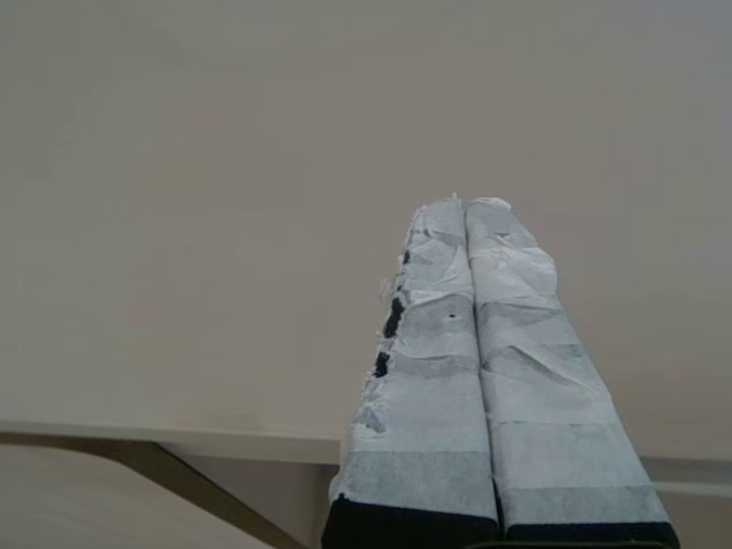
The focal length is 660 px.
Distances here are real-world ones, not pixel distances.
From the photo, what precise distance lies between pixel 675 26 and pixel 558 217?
0.13 m

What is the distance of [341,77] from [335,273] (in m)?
0.10

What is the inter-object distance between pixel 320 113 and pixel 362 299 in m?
0.09

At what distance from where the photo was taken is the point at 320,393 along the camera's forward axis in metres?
0.22

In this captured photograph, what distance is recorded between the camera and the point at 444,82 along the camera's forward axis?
0.963ft

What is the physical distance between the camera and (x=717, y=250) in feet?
0.78

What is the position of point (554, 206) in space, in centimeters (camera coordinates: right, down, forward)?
(7.5, -2.7, 25.6)

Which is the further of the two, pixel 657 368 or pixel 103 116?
pixel 103 116

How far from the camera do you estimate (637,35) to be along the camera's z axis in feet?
0.97

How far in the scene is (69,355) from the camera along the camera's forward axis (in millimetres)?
242

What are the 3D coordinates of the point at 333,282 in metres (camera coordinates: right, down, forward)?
(-0.012, 0.003, 0.248)

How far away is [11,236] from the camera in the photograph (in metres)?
0.27

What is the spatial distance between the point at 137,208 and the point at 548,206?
16.7cm

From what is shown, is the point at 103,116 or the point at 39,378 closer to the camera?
the point at 39,378

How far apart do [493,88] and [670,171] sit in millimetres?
85

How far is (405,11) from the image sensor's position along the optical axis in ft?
1.04

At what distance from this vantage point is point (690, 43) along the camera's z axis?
0.29m

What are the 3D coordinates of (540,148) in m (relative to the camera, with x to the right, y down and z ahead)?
(0.074, -0.053, 0.271)

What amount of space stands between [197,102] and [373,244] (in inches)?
4.43

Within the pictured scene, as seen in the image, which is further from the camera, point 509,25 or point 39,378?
point 509,25

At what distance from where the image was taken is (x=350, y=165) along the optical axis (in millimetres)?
274
